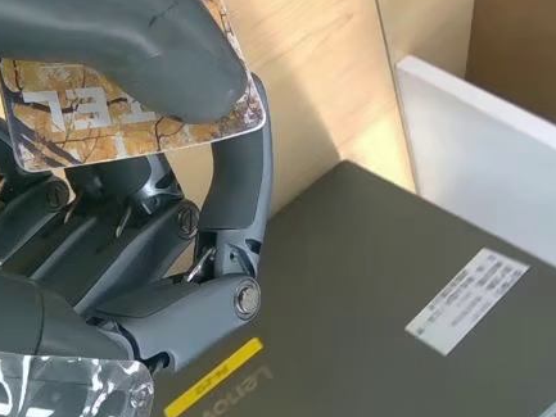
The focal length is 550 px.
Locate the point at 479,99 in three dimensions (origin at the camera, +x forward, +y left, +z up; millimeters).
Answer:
(302, -105, 58)

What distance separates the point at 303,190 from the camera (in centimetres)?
35.7

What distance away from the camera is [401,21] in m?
0.316

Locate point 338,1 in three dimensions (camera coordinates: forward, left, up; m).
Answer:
(0.279, -0.030, 0.105)

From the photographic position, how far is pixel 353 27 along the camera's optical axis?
0.297 m

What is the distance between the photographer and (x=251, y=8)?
0.823 feet

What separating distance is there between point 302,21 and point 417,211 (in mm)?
116

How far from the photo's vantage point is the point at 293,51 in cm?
28.3

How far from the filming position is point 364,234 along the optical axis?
309mm

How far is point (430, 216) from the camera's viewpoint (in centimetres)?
29.4

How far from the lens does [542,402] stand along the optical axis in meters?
0.213

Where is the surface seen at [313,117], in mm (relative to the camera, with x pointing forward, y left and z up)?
(322, -20, 53)

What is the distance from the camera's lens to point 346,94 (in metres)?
0.325
